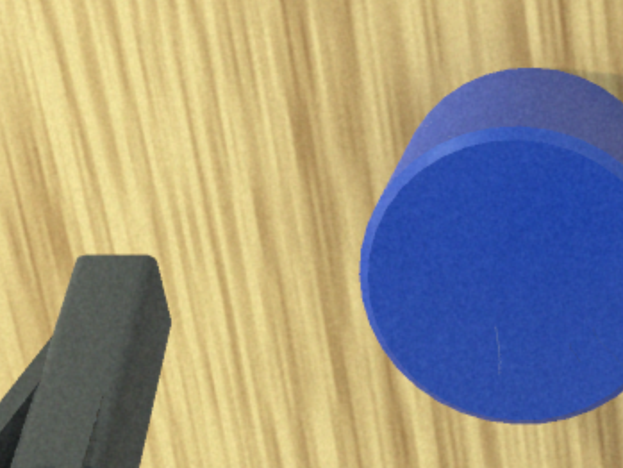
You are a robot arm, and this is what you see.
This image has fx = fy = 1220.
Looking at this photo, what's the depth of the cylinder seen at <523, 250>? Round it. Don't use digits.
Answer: sixteen centimetres
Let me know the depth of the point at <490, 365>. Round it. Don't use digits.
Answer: seventeen centimetres
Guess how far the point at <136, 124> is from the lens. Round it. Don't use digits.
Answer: twenty-one centimetres
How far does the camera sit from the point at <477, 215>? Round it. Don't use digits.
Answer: sixteen centimetres
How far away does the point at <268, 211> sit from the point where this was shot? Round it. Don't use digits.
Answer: twenty-one centimetres
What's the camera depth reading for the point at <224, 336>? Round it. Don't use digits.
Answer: twenty-two centimetres
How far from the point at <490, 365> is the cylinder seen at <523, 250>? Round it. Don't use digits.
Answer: two centimetres
